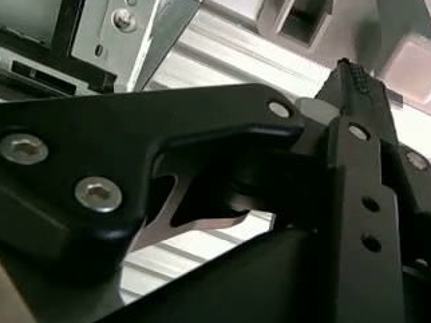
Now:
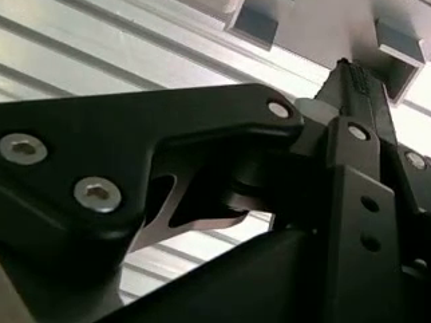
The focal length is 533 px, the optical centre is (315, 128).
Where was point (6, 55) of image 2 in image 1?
hidden
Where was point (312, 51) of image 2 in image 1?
[427, 105]
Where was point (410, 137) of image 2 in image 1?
out of view
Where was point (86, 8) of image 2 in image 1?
[212, 63]
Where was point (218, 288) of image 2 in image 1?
on the gripper
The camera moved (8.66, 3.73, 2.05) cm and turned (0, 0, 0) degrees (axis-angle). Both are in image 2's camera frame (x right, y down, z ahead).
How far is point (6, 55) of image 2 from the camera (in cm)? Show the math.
Same point in image 1: hidden, so can't triangulate
Depth ~ 39.8 cm
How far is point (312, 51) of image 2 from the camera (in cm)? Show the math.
Same point in image 1: (427, 105)
Lens distortion: small
With the camera's turn undone = (427, 105) rotated by (0, 0, 0) degrees = (427, 105)
Disparity in x = 427 - 312 = 115 px
Pixels from centre = 427 - 315 = 112 px
Depth = (focal length * move right - pixels from centre * move ahead) / disparity = (533 * 8.66 - 112 * 2.05) / 115 = (4615.78 - 229.6) / 115 = 4386.18 / 115 = 38.1 cm
